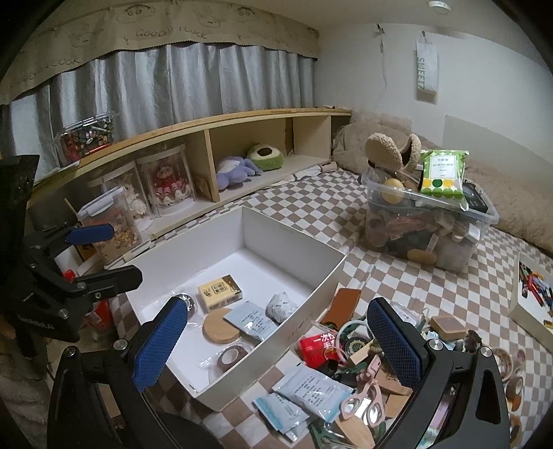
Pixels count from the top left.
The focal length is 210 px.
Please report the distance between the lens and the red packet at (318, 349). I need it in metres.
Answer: Estimated at 0.300 metres.
